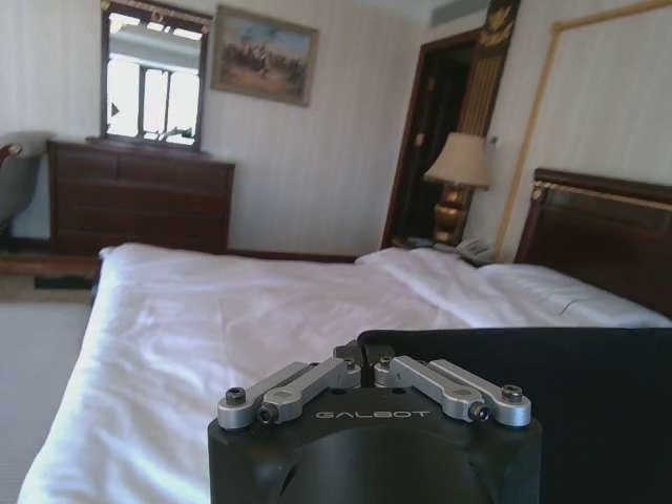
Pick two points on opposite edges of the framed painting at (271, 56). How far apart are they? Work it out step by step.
Actual span ≈ 77.4 cm
Edges: (215, 47), (313, 64)
Span in pixels = √((313 − 215)² + (64 − 47)²) = 99 px
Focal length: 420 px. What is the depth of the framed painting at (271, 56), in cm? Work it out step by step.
Depth = focal length × actual span / span in pixels = 420 × 77.4 / 99 = 328.4 cm
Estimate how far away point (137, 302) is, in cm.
115.4
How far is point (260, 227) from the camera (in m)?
3.662
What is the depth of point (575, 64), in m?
2.198
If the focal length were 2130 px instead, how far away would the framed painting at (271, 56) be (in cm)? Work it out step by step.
Depth = focal length × actual span / span in pixels = 2130 × 77.4 / 99 = 1665.3 cm
